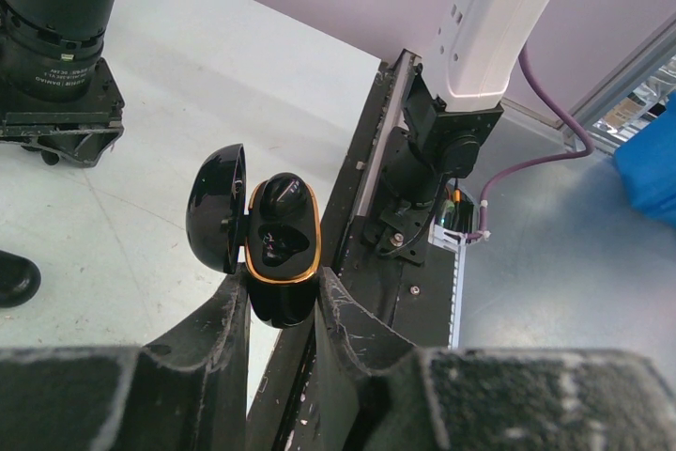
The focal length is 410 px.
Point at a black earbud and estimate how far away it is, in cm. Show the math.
Location: (284, 199)
Endpoints: (263, 196), (305, 196)
Apparent size = 305 - 263 = 42 px
Actual size: about 1.4 cm
Distance from the camera = focal length * actual size / apparent size = 410 * 1.4 / 42 = 13.7 cm
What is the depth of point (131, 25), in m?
0.510
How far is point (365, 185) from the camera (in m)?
0.462
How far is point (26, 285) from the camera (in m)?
0.287
